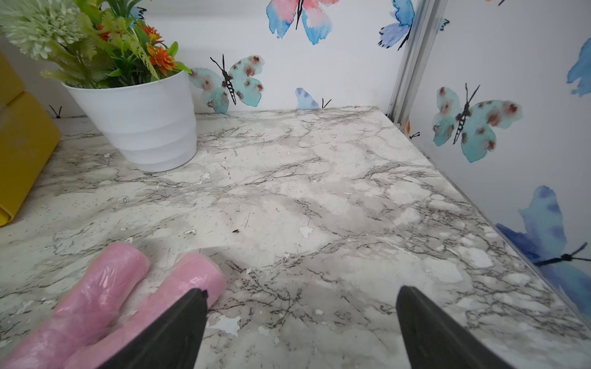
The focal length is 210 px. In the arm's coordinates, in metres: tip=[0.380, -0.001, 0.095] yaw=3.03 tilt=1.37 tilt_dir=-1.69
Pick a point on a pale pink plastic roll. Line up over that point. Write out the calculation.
Pale pink plastic roll: pixel (85, 311)
Where the gripper would land: (295, 360)
Error right in the image ≈ -0.157 m
Error up in the image ≈ 0.020 m
Image right, in the arm's axes = (cos(yaw), sin(yaw)) = (cos(3.03), sin(3.03)) = (-0.994, 0.111)
Image up, in the arm's axes = (-sin(yaw), cos(yaw)) = (-0.111, -0.994)
Move = error right · image right + error up · image up = -0.157 · (-0.994, 0.111) + 0.020 · (-0.111, -0.994) = (0.154, -0.037) m
New position = tip + move = (0.380, -0.001) + (0.154, -0.037) = (0.534, -0.038) m
Length of the move = √(0.154² + (-0.037)²) = 0.158 m
Lined up before the move (within 0.02 m)? 0.158 ≥ 0.02, so no
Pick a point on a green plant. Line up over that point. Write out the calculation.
Green plant: pixel (101, 45)
Where the gripper would land: (295, 360)
Error right in the image ≈ -0.205 m
Error up in the image ≈ 0.202 m
Image right, in the arm's axes = (cos(yaw), sin(yaw)) = (cos(3.03), sin(3.03)) = (-0.994, 0.111)
Image up, in the arm's axes = (-sin(yaw), cos(yaw)) = (-0.111, -0.994)
Move = error right · image right + error up · image up = -0.205 · (-0.994, 0.111) + 0.202 · (-0.111, -0.994) = (0.181, -0.224) m
New position = tip + move = (0.380, -0.001) + (0.181, -0.224) = (0.561, -0.225) m
Length of the move = √(0.181² + (-0.224)²) = 0.288 m
Lined up before the move (within 0.02 m)? 0.288 ≥ 0.02, so no
